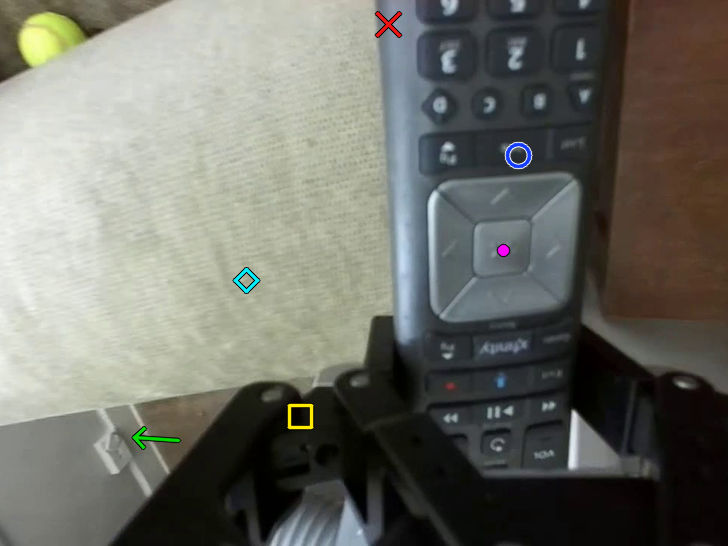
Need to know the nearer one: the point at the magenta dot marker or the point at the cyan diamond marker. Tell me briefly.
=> The point at the magenta dot marker is nearer.
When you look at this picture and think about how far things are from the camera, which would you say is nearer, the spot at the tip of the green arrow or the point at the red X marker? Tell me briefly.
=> The point at the red X marker.
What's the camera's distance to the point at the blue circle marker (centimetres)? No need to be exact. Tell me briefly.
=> I'd estimate 13 centimeters.
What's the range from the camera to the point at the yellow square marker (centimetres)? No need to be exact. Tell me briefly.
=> Its depth is about 12 centimeters.
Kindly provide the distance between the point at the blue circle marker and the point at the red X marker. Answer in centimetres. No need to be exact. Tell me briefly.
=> roughly 4 centimeters
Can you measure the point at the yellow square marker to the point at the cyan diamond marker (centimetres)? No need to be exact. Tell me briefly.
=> I'd say 23 centimeters.
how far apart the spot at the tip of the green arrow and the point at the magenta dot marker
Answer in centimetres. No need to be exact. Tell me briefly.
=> roughly 161 centimeters
